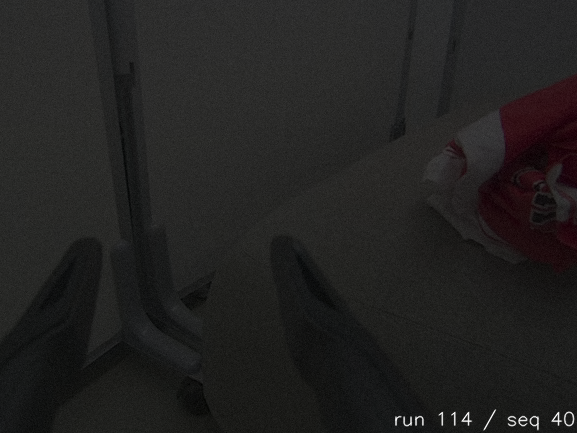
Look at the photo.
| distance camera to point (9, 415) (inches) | 2.2 |
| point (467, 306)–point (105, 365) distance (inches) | 24.2 |
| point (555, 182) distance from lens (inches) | 13.5 |
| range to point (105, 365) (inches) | 28.9 |
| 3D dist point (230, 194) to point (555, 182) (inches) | 24.6 |
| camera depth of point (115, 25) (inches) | 22.5 |
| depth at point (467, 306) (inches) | 14.4 |
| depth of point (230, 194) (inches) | 35.1 |
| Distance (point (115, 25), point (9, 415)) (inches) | 24.6 |
